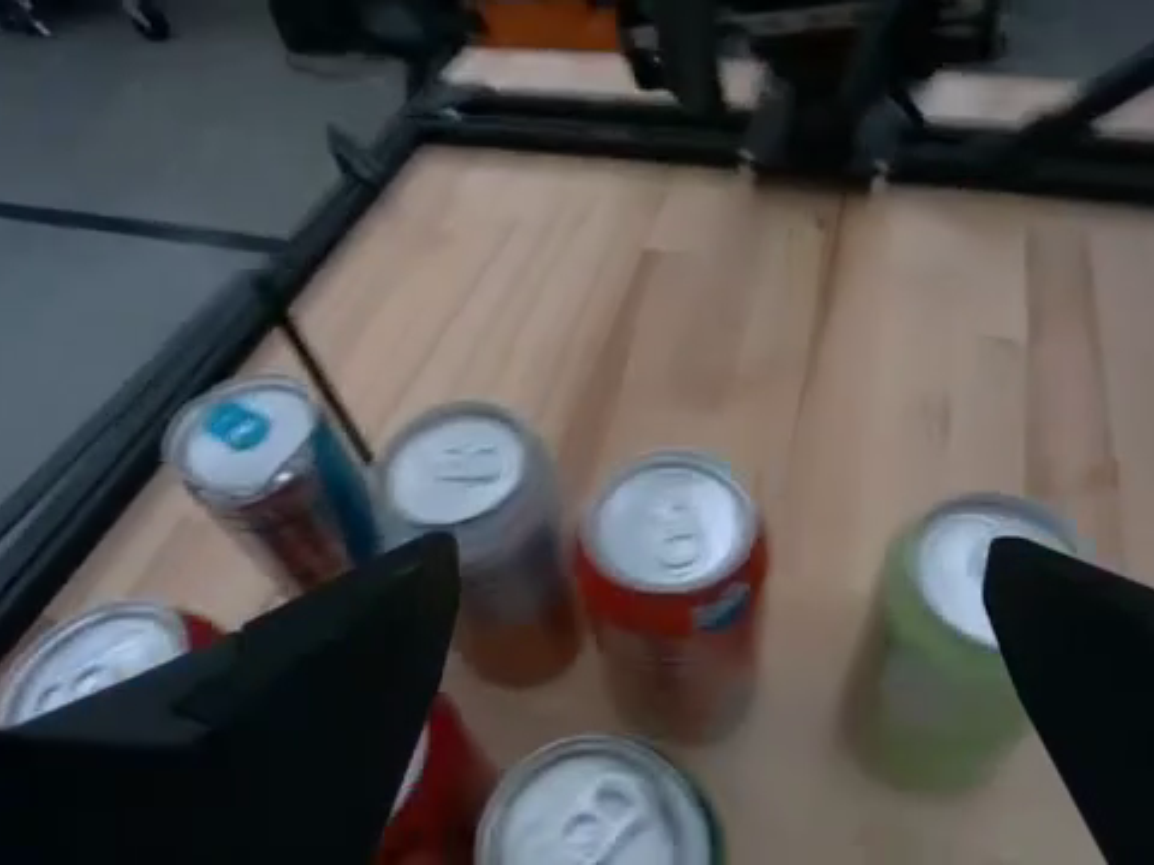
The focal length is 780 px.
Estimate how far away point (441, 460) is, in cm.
27.5
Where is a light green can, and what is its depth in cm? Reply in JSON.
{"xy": [934, 712], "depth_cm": 25.7}
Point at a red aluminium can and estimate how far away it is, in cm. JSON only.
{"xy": [448, 779], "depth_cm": 22.7}
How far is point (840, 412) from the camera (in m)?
0.489
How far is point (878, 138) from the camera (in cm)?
62.9
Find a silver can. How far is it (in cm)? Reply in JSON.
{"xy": [597, 803], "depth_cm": 19.5}
